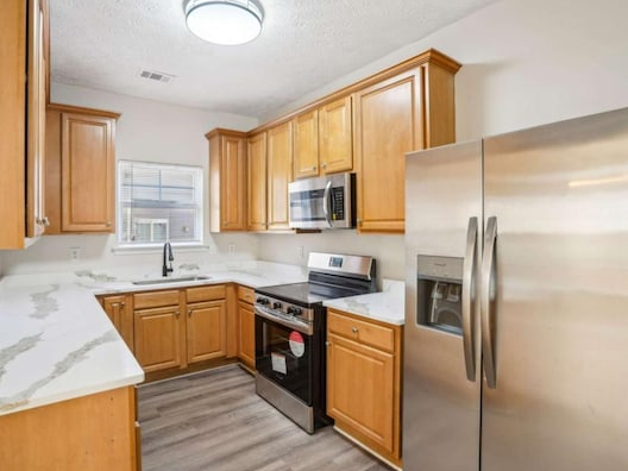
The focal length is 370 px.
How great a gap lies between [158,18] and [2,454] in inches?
93.9

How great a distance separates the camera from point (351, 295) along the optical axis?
2867mm

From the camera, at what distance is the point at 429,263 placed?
6.16 feet

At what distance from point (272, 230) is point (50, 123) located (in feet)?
7.08

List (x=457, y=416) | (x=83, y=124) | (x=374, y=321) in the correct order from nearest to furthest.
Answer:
(x=457, y=416)
(x=374, y=321)
(x=83, y=124)

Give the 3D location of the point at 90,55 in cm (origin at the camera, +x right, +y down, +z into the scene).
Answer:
(-174, -141, 279)

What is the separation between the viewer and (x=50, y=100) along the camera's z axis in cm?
318

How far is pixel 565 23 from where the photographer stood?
203 centimetres

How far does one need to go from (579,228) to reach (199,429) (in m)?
2.56

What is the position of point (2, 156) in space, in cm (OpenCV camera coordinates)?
(-92, -23, 105)

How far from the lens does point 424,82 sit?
2.32 metres

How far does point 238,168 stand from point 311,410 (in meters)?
2.62

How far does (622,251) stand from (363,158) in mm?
1675

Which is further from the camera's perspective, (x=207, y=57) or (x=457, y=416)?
(x=207, y=57)

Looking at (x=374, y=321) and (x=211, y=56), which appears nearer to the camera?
(x=374, y=321)

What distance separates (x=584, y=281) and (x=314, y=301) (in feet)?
5.09

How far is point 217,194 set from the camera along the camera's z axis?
160 inches

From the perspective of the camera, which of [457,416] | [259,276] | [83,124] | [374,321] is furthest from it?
[259,276]

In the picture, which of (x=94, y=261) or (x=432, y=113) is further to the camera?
(x=94, y=261)

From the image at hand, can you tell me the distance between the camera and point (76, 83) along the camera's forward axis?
334cm

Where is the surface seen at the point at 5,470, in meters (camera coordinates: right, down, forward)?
(-0.96, 0.73, 1.10)

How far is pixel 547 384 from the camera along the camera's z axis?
57.4 inches

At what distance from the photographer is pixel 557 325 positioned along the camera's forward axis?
1.43 m
